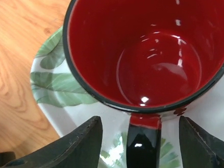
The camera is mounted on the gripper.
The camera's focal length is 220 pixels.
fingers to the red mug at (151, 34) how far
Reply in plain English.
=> Measured from the fingertips, the red mug at (151, 34) is 68 millimeters away.
